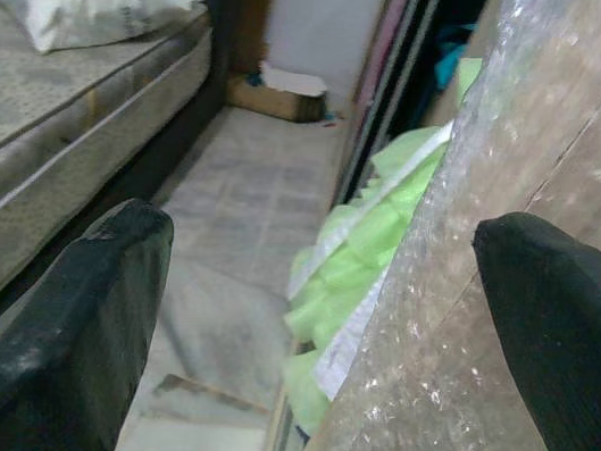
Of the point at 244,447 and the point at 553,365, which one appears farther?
the point at 244,447

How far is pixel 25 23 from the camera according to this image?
0.91m

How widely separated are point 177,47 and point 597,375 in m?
1.18

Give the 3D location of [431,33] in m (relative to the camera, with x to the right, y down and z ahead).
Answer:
(0.268, -0.394, 0.949)

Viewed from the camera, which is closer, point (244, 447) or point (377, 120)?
point (244, 447)

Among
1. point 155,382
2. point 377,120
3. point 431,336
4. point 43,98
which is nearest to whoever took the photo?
point 431,336

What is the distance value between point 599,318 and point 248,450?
879mm

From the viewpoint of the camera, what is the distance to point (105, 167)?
0.91 meters

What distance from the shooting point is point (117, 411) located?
75 mm

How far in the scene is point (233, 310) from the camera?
3.422 ft

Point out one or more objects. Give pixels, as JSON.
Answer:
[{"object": "bubble-wrapped panel", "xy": [516, 153]}]

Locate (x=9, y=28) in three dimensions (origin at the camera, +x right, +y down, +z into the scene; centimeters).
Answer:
(-59.8, -40.4, 92.7)

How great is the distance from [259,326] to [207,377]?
164mm

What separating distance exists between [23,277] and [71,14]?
51.2cm

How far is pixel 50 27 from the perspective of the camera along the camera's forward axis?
0.87 m

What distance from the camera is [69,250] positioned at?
0.237 feet

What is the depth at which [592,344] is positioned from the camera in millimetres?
67

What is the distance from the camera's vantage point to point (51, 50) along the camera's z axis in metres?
0.89
